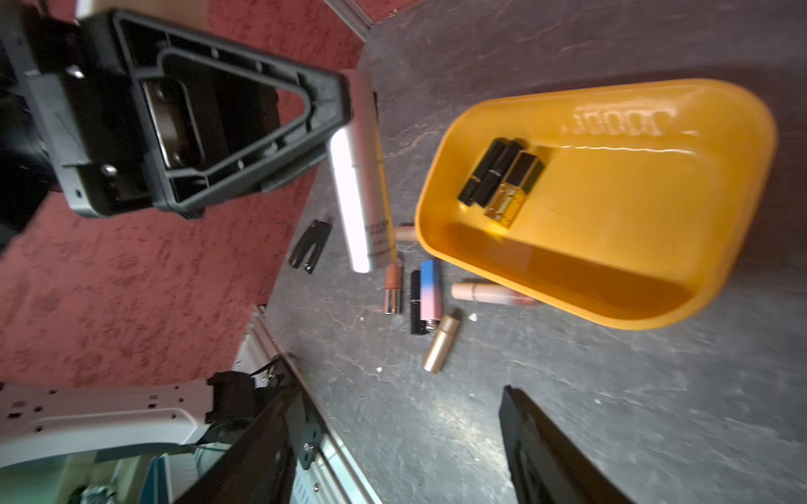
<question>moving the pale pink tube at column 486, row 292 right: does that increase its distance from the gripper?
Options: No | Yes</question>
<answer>Yes</answer>
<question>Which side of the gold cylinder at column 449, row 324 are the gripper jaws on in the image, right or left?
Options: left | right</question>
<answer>left</answer>
